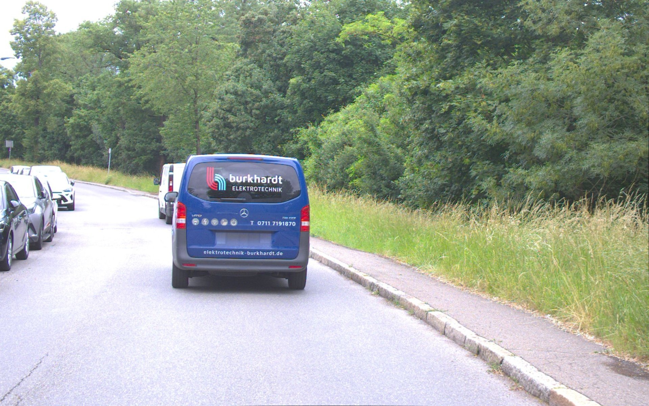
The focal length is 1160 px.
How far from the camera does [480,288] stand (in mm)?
16646

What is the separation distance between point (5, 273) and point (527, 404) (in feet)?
40.0

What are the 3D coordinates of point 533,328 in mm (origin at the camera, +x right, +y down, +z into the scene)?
(2168, 1316, 11908)

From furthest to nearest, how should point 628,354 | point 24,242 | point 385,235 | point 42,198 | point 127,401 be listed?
point 385,235 > point 42,198 > point 24,242 > point 628,354 > point 127,401

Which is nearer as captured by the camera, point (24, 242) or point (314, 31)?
point (24, 242)

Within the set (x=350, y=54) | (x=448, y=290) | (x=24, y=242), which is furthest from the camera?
(x=350, y=54)

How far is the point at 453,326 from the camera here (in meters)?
11.6

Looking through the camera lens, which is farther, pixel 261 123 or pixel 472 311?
pixel 261 123

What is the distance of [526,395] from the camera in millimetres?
8425

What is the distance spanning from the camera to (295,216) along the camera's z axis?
48.9 ft

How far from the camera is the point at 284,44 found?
63.1m

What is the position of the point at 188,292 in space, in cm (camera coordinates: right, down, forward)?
(-180, 124, 1555)

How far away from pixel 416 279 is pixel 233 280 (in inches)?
157

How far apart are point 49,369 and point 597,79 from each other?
602 inches

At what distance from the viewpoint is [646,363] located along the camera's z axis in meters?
9.47

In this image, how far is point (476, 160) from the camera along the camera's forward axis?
91.8 ft

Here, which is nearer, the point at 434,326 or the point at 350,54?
the point at 434,326

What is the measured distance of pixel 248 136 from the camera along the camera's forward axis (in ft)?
200

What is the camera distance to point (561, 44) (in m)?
26.9

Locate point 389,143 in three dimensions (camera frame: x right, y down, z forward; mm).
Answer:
(2225, -1807, 38145)

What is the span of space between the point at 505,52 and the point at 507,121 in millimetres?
1773

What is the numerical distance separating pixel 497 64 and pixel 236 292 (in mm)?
12853

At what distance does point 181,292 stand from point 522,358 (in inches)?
285
